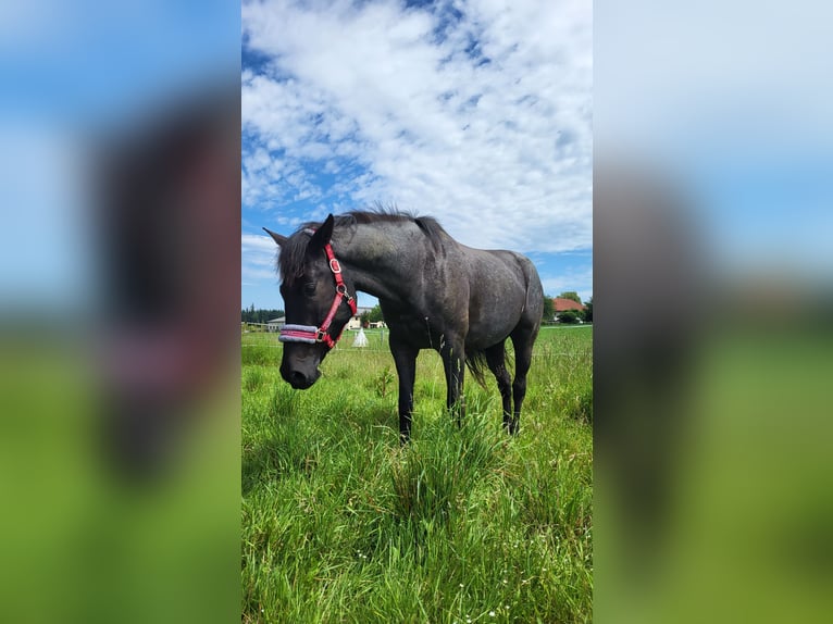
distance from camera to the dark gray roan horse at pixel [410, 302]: 9.7 feet
